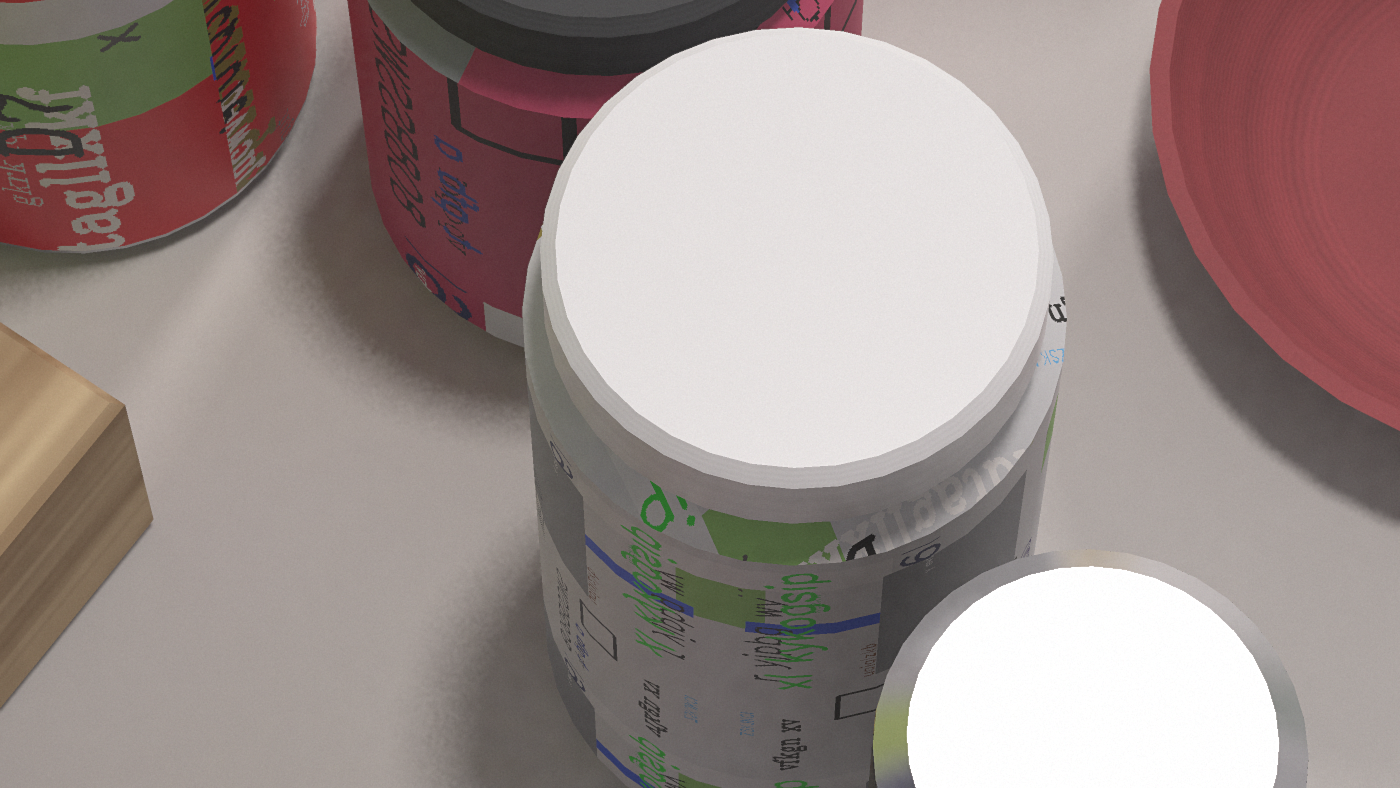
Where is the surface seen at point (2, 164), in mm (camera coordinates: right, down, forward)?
(-104, -34, 765)

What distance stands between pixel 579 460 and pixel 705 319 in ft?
0.090

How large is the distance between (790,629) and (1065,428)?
4.76 inches

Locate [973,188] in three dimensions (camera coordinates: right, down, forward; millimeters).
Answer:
(35, -26, 654)

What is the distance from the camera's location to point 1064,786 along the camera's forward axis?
61.7 cm

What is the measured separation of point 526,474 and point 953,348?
0.489ft

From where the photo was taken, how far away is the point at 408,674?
0.767 meters

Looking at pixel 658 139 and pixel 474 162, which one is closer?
pixel 658 139

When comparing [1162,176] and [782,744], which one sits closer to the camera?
[782,744]

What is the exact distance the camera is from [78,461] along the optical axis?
2.407ft

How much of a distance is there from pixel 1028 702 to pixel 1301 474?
0.169 meters

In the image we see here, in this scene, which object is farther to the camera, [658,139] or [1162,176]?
[1162,176]

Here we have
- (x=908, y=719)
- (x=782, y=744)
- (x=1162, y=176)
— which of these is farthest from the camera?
(x=1162, y=176)

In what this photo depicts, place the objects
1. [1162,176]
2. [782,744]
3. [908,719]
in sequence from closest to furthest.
[908,719] < [782,744] < [1162,176]

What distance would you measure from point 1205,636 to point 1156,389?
6.46 inches

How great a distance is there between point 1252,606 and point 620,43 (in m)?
0.145

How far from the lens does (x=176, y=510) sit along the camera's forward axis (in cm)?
77.8

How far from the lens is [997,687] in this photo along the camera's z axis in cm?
62.2

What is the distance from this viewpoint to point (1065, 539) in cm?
77.6

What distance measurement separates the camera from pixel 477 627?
2.526 ft

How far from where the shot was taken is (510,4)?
0.694 meters

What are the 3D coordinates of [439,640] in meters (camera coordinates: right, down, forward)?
(-0.039, 0.037, 0.769)

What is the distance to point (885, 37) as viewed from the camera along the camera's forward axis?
2.663ft
